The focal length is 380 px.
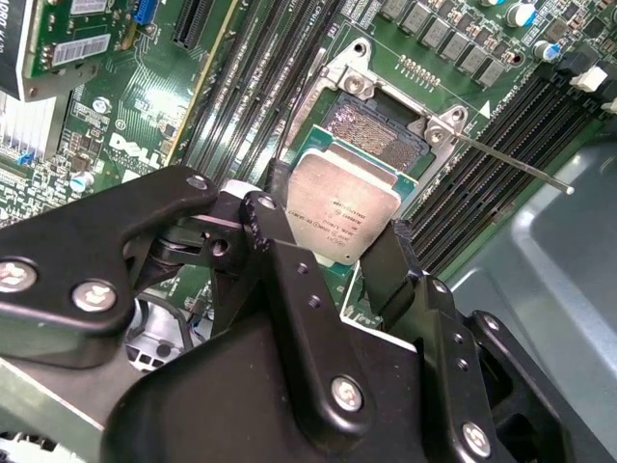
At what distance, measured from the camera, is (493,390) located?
102 mm

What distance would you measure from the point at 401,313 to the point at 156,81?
0.487ft

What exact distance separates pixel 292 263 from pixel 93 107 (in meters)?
0.154

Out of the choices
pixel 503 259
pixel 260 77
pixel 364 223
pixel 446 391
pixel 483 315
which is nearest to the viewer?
pixel 446 391

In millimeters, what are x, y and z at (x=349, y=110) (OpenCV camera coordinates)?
(20, -55, 177)

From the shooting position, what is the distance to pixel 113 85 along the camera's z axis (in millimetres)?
177

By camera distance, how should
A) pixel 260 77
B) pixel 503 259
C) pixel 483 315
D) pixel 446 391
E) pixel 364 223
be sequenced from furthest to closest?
pixel 503 259 > pixel 260 77 > pixel 364 223 > pixel 483 315 > pixel 446 391

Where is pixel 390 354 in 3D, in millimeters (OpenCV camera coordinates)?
(19, 29, 88)

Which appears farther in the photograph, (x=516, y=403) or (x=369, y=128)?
(x=369, y=128)

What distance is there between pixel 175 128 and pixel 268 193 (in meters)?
0.089

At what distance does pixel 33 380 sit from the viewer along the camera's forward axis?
0.055m

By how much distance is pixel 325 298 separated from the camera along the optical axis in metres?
0.082

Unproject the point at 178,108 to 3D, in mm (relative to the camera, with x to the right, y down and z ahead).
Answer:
(-62, -58, 182)

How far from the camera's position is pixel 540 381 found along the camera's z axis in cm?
9.7

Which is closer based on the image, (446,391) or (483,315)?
(446,391)

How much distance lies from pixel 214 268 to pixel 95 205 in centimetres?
3.9

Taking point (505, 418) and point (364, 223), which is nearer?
point (505, 418)

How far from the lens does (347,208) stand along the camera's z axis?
0.145m

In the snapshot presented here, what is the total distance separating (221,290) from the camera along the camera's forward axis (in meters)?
0.107

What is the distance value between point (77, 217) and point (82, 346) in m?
0.028

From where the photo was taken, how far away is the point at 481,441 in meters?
0.068

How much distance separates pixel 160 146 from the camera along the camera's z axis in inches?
7.57

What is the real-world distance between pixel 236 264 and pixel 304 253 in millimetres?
27
